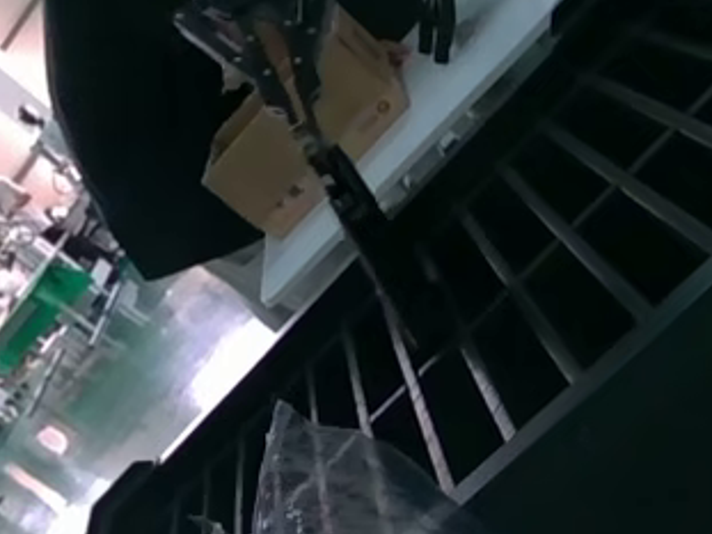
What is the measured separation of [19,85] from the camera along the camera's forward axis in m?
6.988

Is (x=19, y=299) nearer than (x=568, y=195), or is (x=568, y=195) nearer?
(x=568, y=195)

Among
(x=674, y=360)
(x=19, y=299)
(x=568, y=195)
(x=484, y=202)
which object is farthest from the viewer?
(x=19, y=299)

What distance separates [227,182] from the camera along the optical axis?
1390 millimetres

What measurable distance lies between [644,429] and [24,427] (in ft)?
23.981

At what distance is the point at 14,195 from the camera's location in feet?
23.324

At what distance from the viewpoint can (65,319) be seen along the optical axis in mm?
6793

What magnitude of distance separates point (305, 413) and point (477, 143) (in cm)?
21.9

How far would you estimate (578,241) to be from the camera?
48.6cm

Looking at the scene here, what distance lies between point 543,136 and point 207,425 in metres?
0.315

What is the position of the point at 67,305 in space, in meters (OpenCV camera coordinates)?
(-2.200, 0.297, 6.656)

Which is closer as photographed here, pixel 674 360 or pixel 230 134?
pixel 674 360

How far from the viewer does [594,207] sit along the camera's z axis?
1.624 ft

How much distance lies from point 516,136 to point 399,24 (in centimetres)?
103.4

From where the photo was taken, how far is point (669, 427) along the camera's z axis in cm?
36.5

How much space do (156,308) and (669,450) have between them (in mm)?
6241

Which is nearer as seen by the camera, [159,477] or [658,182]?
[658,182]

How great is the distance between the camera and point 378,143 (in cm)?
134.6

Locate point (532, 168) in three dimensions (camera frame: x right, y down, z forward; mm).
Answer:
(111, -63, 598)

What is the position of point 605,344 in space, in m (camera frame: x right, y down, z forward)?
(0.114, 0.036, 0.437)

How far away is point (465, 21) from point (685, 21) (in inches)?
34.98

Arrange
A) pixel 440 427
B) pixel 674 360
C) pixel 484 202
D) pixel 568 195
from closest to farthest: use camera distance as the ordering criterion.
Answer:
1. pixel 674 360
2. pixel 440 427
3. pixel 568 195
4. pixel 484 202

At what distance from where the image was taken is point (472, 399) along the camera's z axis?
485 mm
